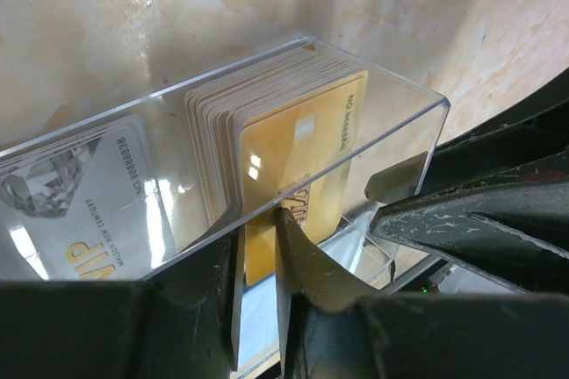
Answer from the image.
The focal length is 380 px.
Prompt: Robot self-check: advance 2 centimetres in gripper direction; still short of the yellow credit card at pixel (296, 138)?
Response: no

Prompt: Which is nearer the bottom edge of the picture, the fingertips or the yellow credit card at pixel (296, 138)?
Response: the fingertips

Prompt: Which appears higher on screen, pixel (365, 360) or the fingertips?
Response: the fingertips

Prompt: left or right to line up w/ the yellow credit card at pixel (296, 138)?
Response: right

